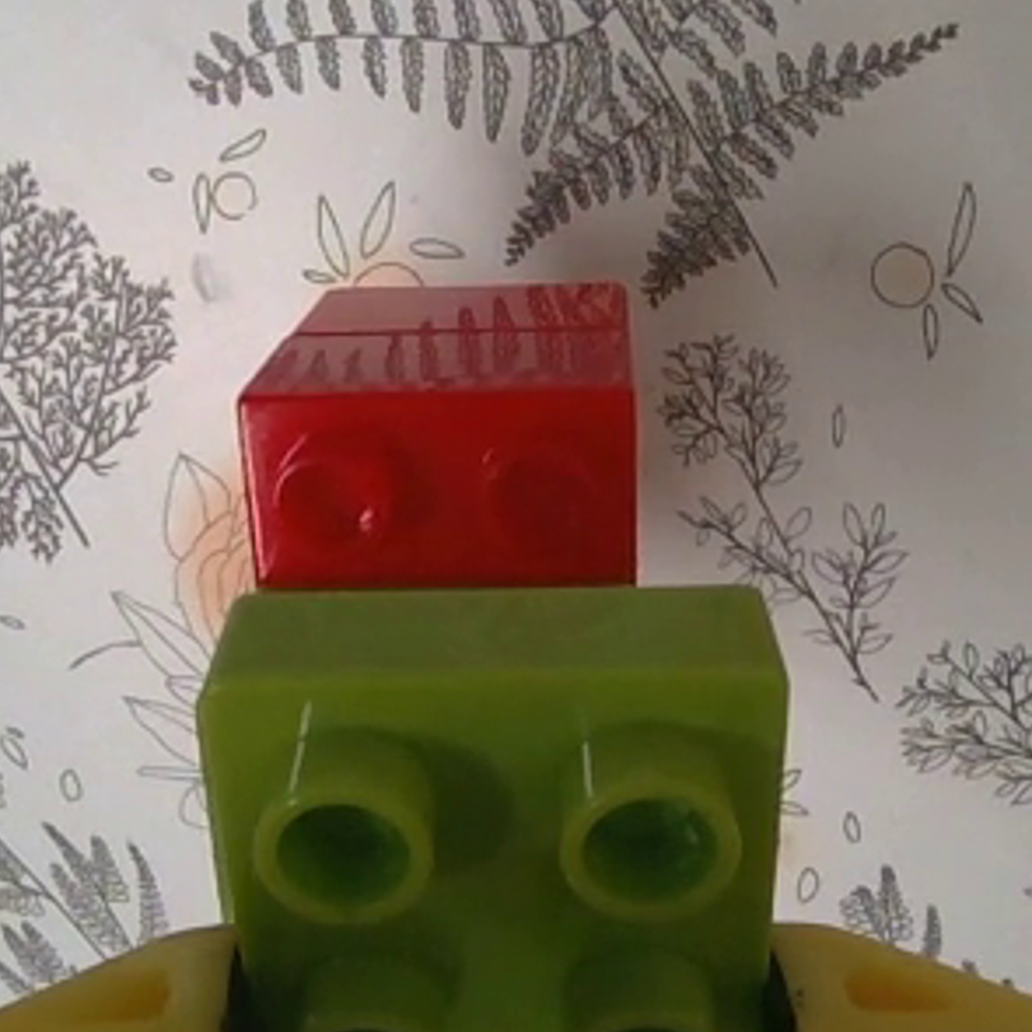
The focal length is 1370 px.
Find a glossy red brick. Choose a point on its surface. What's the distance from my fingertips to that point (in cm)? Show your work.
Where the fingertips would meet: at (506, 995), depth ≈ 9.3 cm
Glossy red brick: at (442, 449), depth ≈ 10.3 cm
Ahead = object depth - fingertip depth = 10.3 - 9.3 = 1.0 cm
Right of the fingertips ≈ -0.5 cm
Down from the fingertips ≈ -3.7 cm
Straight-line distance = sqrt(ahead^2 + right^2 + down^2) = sqrt(1.0^2 + (-0.5)^2 + (-3.7)^2) = 3.9 cm
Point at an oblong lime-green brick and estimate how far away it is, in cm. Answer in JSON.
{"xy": [502, 795], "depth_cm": 8.0}
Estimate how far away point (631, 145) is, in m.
0.173
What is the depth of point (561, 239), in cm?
17.8
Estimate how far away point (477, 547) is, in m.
0.104
